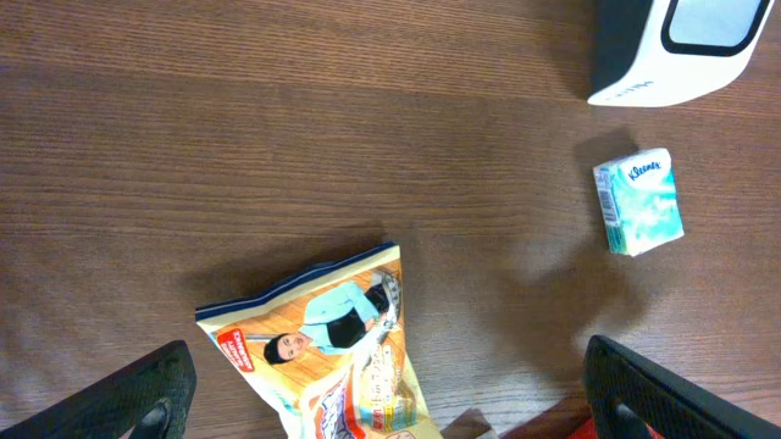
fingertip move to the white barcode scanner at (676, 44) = 7.1 inches to the right; 2.5 inches up; 8.0 inches forward
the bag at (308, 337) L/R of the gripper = Left
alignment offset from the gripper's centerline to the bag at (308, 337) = 2.0 inches to the left; 4.0 inches down
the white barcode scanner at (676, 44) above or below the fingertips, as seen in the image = Above
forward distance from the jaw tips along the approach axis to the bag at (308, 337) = 4.6 inches
